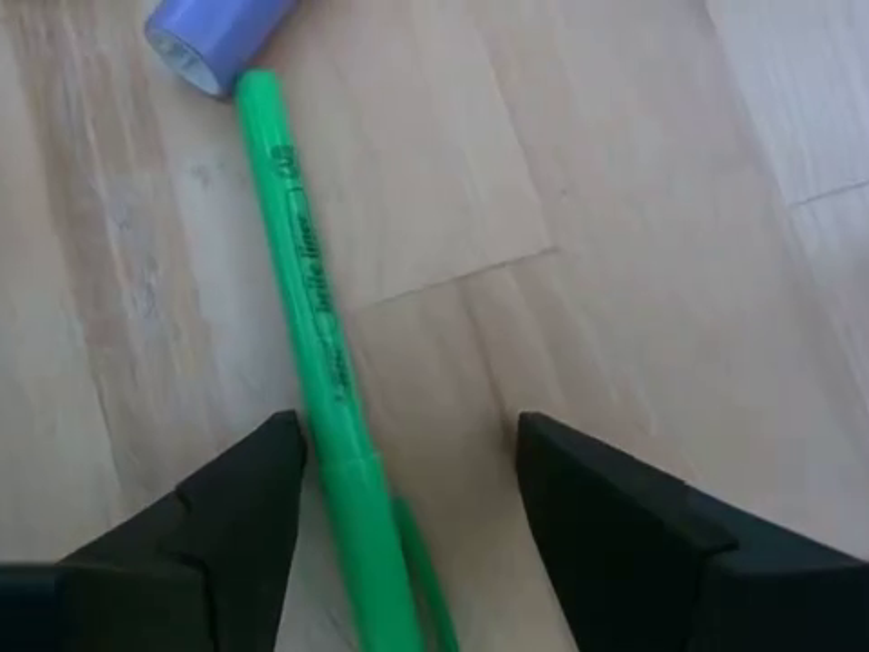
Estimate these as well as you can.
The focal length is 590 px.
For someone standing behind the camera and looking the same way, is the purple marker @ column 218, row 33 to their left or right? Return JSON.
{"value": "left"}

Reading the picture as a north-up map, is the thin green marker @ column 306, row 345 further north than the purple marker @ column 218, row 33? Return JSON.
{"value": "no"}

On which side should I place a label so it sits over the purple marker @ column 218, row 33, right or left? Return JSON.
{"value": "left"}

